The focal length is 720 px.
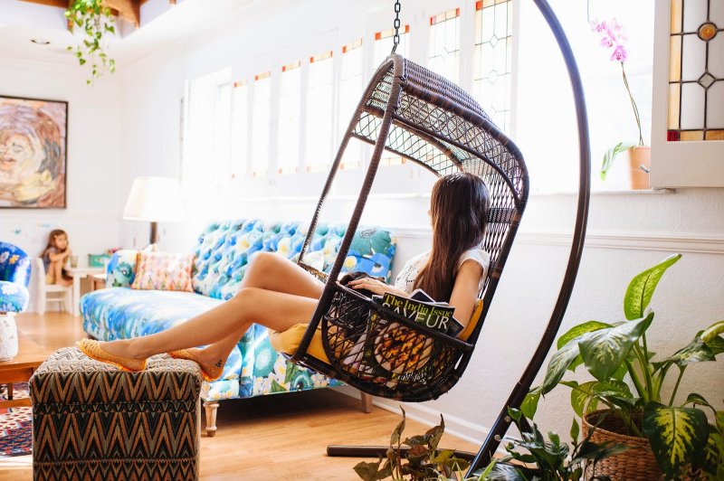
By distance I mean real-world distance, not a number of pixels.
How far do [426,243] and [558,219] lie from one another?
0.77 meters

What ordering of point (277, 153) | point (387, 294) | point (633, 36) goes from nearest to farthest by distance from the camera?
1. point (387, 294)
2. point (633, 36)
3. point (277, 153)

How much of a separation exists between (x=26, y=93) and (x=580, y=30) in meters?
5.78

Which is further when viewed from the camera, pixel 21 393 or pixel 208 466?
pixel 21 393

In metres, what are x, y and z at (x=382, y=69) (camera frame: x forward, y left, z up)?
(2.16, -0.06, 0.51)

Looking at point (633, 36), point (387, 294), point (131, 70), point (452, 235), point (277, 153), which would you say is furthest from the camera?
point (131, 70)

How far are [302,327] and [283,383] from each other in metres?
1.15

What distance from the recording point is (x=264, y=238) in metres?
4.21

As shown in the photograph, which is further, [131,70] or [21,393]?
[131,70]

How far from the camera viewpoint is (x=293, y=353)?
2.19 metres

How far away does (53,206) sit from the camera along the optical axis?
23.4 feet

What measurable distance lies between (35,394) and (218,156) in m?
3.58

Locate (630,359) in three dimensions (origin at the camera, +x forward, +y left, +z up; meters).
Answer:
(2.18, -0.81, -0.36)

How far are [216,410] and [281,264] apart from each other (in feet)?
3.10

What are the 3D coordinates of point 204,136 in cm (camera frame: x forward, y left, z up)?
(580, 126, 84)

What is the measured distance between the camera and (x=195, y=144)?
5.83m

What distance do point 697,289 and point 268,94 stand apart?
10.8ft

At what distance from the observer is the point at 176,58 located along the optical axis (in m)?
6.11

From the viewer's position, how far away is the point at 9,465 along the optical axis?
271 centimetres

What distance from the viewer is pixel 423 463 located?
1839 mm

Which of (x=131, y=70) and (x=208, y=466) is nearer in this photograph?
(x=208, y=466)

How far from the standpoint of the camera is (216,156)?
567cm

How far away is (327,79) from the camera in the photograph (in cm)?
429
